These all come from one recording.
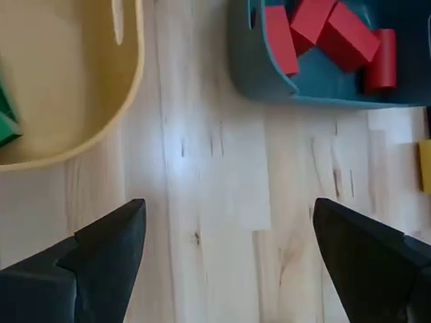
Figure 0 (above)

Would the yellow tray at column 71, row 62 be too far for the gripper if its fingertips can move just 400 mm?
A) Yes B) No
B) No
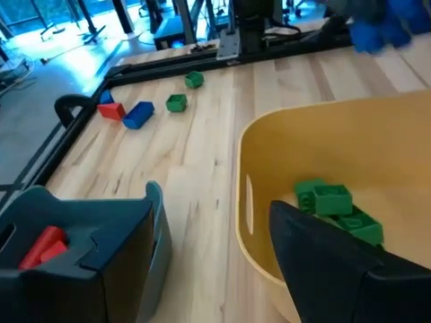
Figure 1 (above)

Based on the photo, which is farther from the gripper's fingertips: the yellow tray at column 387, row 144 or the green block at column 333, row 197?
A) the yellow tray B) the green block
A) the yellow tray
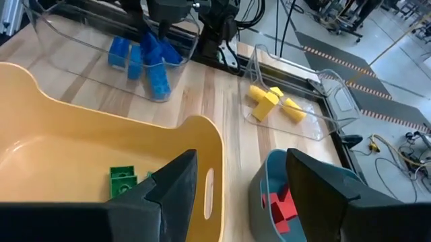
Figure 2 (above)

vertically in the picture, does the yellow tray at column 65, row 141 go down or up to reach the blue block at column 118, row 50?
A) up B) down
A) up
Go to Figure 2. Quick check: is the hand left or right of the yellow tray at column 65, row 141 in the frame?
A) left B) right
B) right
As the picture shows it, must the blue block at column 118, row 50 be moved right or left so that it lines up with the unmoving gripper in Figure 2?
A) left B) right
B) right
